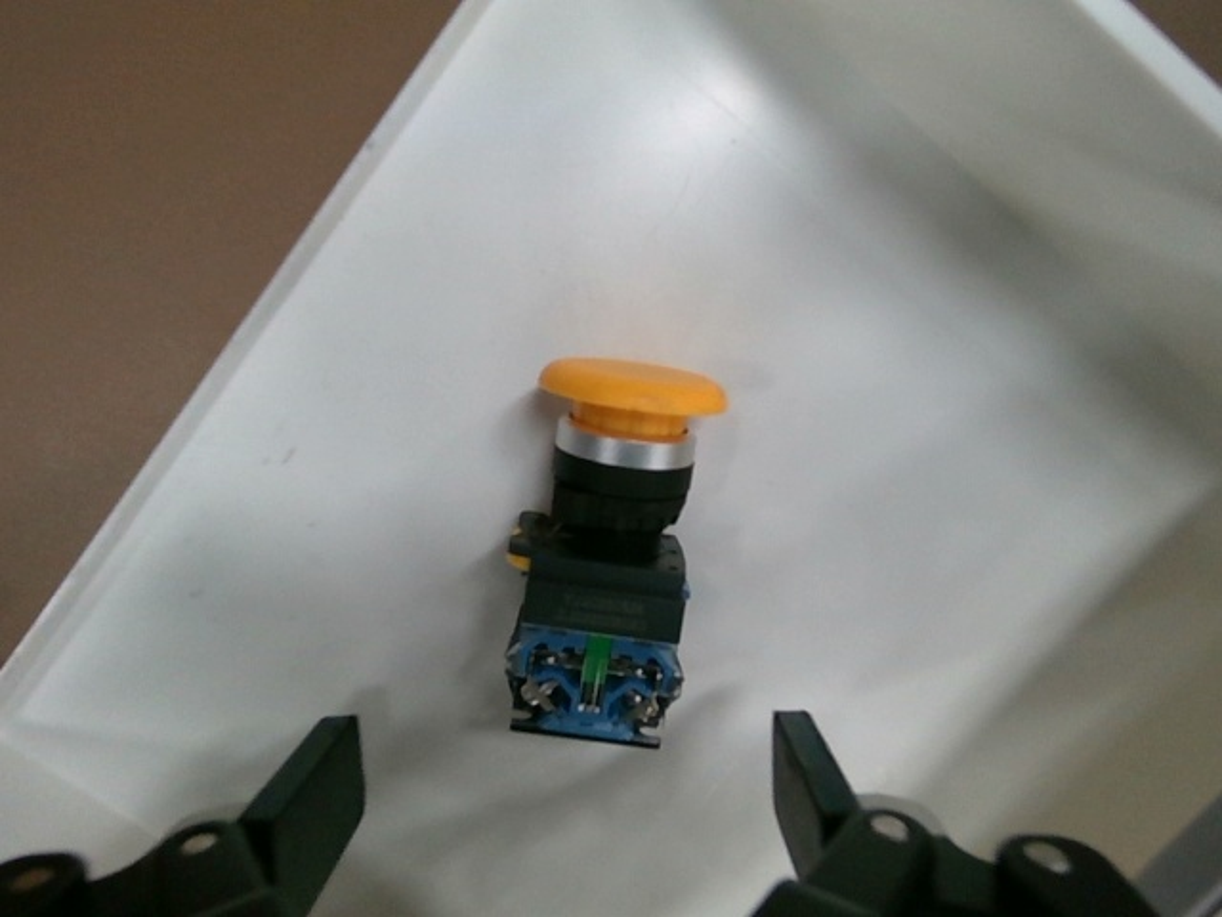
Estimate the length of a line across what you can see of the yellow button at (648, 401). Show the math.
Actual size ≈ 3.7 cm
Edges: (547, 391), (724, 409)
Apparent size = √((724 - 547)² + (409 - 391)²) = 178 px
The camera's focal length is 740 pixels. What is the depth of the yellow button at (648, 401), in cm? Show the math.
Depth = focal length · actual size / apparent size = 740 · 3.7 / 178 = 15.4 cm
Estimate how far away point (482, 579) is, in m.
0.179
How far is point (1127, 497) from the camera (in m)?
0.176
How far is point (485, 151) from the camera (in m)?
0.158
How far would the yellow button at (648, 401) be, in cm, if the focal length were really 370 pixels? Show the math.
Depth = focal length · actual size / apparent size = 370 · 3.7 / 178 = 7.7 cm
